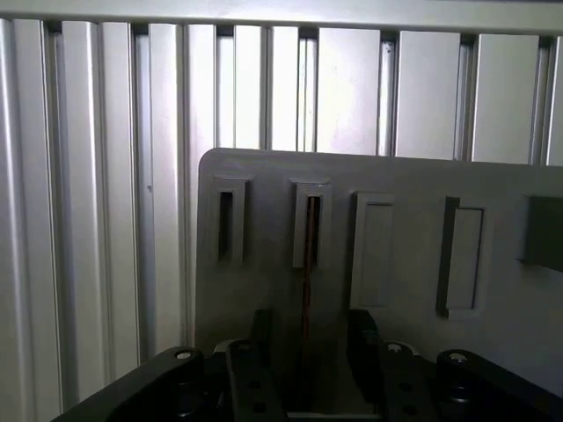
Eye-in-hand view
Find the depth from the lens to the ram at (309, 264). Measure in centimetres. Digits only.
14.8
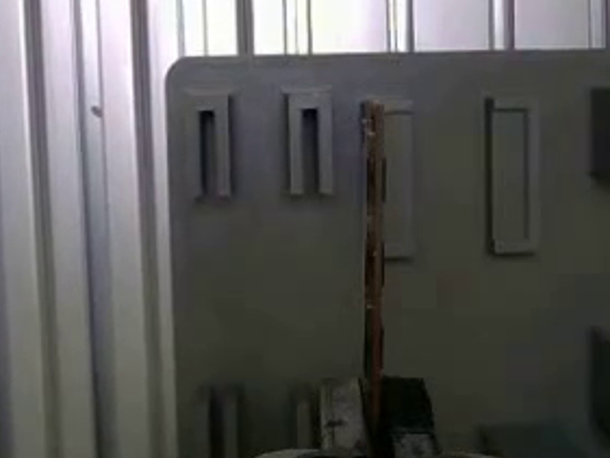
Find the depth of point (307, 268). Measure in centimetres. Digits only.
32.5
